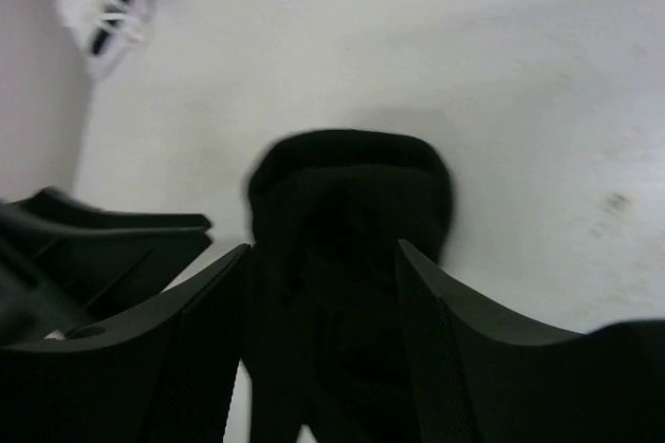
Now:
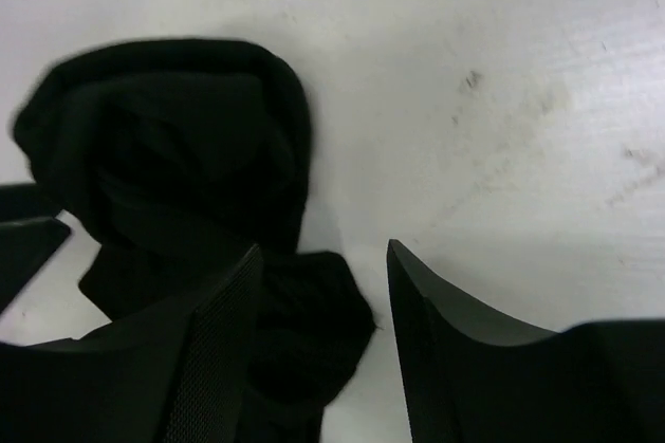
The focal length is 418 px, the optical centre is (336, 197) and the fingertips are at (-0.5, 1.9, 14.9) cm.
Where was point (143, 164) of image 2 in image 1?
[339, 232]
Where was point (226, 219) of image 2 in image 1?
[384, 283]
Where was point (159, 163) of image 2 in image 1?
[351, 233]
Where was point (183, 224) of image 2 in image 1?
[357, 285]
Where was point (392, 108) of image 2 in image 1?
[535, 211]
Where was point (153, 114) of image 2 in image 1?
[363, 201]
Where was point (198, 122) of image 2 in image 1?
[390, 207]
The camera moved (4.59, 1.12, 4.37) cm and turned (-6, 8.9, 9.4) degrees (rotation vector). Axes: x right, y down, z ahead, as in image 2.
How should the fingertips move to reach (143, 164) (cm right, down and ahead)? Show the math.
In image 1: (339, 232)
Lens distortion: small
Without the rotation = (339, 232) rotated by (6, -8.9, -9.4) degrees = (276, 193)
Parallax in x = 276 - 143 = 133 px
Pixels from centre = 276 - 336 = -60 px
Depth = (focal length * move right - pixels from centre * move ahead) / parallax = (418 * 4.59 - (-60) * 4.37) / 133 = (1918.62 - (-262.2)) / 133 = 2180.82 / 133 = 16.4 cm
Right of the camera = (x - centre x) * depth / focal length = (143 - 336) * 16.4 / 418 = -7.6 cm
Down from the camera = (y - centre y) * depth / focal length = (164 - 197) * 16.4 / 418 = -1.3 cm
Offset = (right, down, depth) - fingertips = (-7.6, -1.3, 16.4) - (-0.5, 1.9, 14.9) = (-7.1, -3.2, 1.5) cm
Would the fingertips close on that exact spot? no
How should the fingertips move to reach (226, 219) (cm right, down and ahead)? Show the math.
In image 1: (384, 283)
Lens distortion: small
Without the rotation = (384, 283) rotated by (6, -8.9, -9.4) degrees = (328, 234)
Parallax in x = 328 - 226 = 102 px
Pixels from centre = 328 - 336 = -8 px
Depth = (focal length * move right - pixels from centre * move ahead) / parallax = (418 * 4.59 - (-8) * 4.37) / 102 = (1918.62 - (-34.96)) / 102 = 1953.58 / 102 = 19.2 cm
Right of the camera = (x - centre x) * depth / focal length = (226 - 336) * 19.2 / 418 = -5.1 cm
Down from the camera = (y - centre y) * depth / focal length = (219 - 197) * 19.2 / 418 = 1.0 cm
Offset = (right, down, depth) - fingertips = (-5.1, 1.0, 19.2) - (-0.5, 1.9, 14.9) = (-4.6, -0.9, 4.3) cm
Would the fingertips close on that exact spot? no
